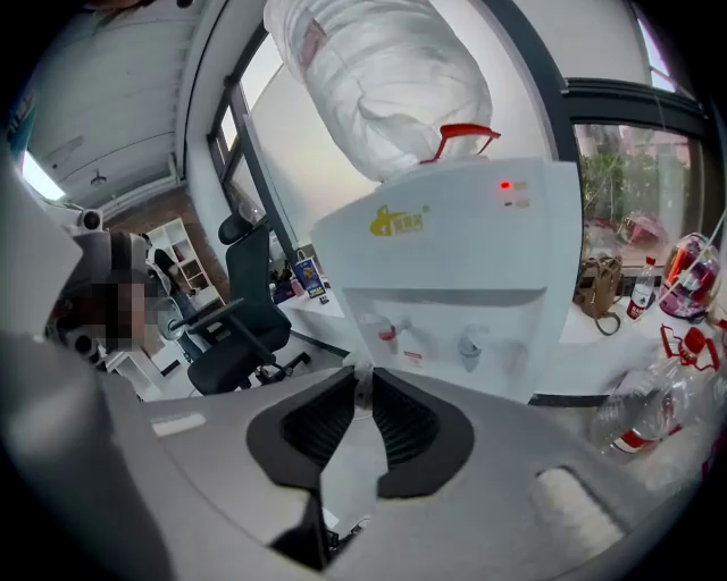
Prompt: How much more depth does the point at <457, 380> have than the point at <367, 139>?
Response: 78 mm.

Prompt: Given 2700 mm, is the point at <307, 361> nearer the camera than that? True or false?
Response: True.

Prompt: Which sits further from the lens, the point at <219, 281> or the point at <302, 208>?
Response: The point at <219, 281>.

